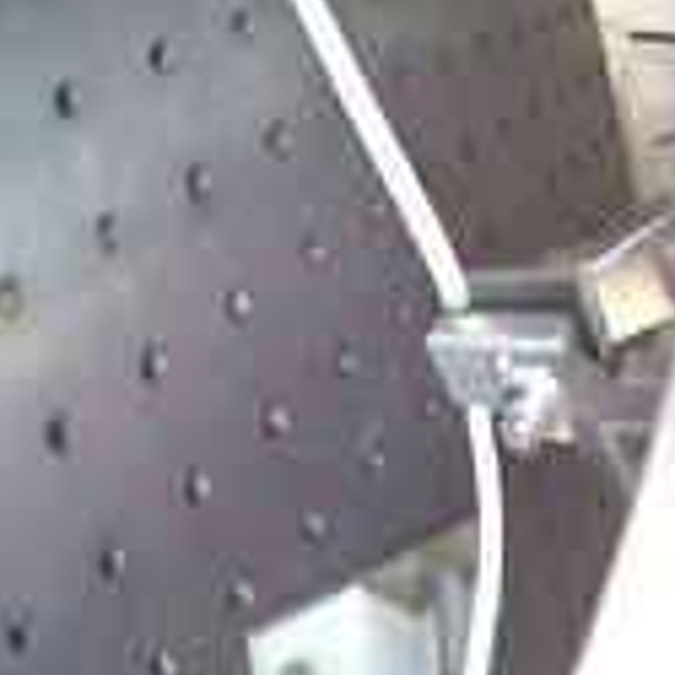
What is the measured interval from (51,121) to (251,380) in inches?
2.58

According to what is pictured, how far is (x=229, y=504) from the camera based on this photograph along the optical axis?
13.6 cm

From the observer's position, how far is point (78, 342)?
0.114 m

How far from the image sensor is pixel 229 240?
0.136m

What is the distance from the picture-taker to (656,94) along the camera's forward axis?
2.072 feet

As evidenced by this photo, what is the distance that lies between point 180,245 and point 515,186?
0.132 meters

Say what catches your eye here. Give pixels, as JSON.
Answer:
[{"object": "cable", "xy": [375, 126]}]

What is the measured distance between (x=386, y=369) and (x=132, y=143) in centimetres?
8.5

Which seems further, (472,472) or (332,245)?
(472,472)

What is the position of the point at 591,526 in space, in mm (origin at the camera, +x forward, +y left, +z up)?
(246, -118, -66)

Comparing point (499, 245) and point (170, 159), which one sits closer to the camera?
point (170, 159)

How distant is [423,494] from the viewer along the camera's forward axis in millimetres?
176

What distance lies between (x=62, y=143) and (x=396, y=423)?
0.108 metres

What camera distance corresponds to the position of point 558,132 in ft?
0.745

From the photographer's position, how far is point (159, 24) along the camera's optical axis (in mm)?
124

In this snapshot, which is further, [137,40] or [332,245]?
[332,245]

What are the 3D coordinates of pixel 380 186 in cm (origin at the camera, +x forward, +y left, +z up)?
(16.5, -1.3, 3.3)

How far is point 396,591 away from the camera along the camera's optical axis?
0.161m
